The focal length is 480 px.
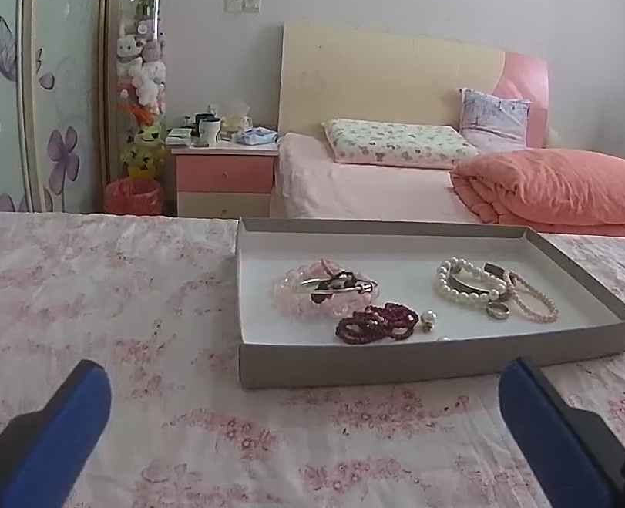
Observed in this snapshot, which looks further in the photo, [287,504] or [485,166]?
[485,166]

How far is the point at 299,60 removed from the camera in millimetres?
2143

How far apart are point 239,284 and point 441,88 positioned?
2203 mm

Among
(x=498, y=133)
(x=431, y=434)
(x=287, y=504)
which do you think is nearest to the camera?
(x=287, y=504)

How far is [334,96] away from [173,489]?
2210 mm

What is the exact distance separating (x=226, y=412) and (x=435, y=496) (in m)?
0.130

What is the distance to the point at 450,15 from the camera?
2.190m

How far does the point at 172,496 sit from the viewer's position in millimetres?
208

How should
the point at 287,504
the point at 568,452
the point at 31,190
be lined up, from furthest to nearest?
the point at 31,190, the point at 287,504, the point at 568,452

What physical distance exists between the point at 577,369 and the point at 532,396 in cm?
28.5

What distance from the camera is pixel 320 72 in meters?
2.178

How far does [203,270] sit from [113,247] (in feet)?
0.355

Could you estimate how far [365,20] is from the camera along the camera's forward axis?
2162 mm

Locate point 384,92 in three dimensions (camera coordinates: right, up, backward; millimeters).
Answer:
(364, 804, -2250)

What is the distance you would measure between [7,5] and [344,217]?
1.265 m

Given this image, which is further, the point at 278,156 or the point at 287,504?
the point at 278,156

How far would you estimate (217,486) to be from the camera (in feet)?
0.717

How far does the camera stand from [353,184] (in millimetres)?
1698

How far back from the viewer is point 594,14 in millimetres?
2246

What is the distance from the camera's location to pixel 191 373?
0.980ft

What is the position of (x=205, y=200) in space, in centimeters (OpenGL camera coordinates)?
(-47.9, 24.0, -207.6)

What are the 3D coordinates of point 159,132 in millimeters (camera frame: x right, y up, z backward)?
(-709, 562, -2071)
